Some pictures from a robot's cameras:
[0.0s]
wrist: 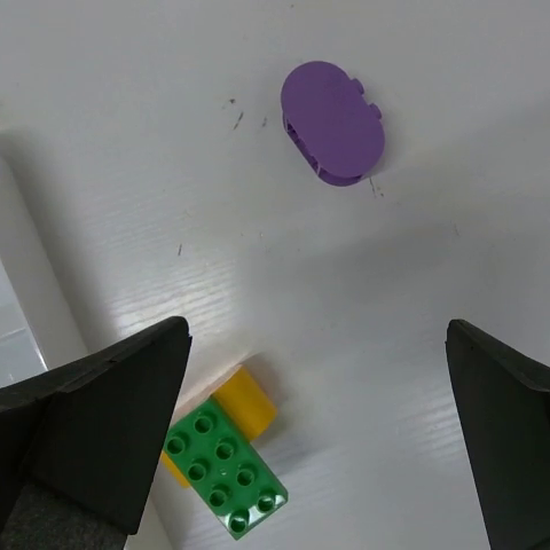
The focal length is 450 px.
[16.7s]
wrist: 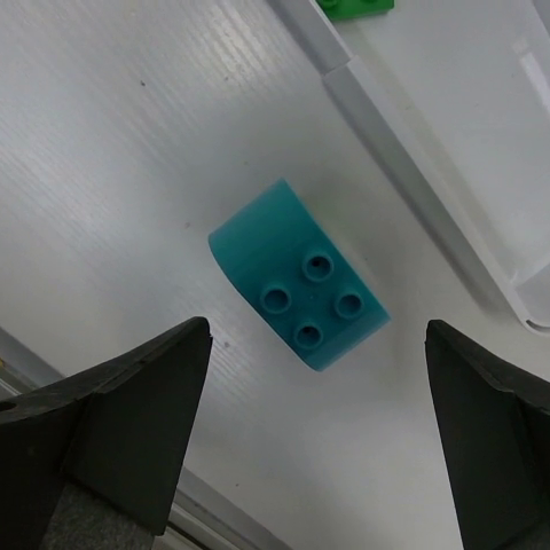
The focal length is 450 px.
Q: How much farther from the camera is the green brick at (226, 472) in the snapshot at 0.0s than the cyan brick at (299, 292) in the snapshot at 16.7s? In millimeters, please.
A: 76 millimeters
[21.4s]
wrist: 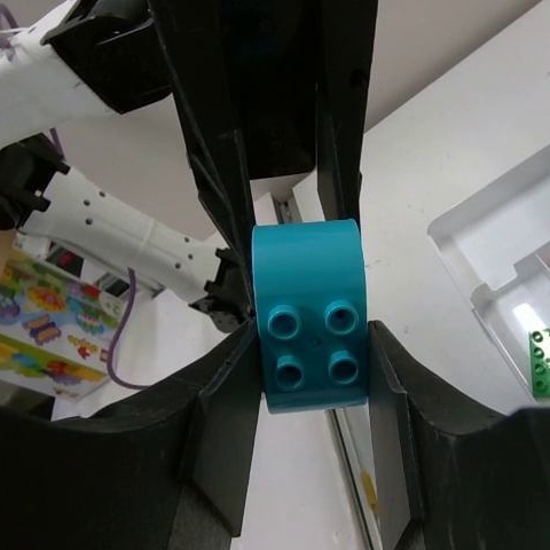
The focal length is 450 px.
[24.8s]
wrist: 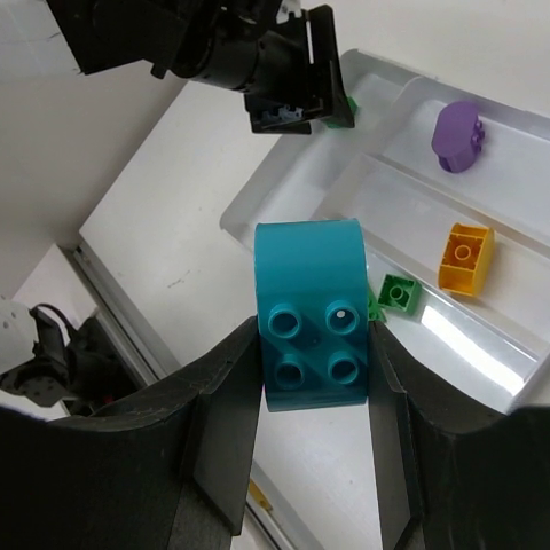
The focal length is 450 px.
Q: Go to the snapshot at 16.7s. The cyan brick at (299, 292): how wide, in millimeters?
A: 31 millimeters
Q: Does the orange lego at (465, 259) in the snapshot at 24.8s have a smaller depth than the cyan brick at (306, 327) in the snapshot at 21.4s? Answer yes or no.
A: no
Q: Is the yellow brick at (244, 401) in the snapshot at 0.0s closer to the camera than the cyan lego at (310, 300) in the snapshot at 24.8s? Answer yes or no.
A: no
